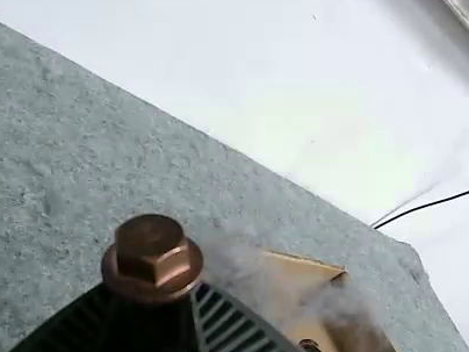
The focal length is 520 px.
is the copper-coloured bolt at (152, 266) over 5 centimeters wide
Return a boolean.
false
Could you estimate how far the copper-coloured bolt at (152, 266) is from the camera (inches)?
roughly 4.2 inches
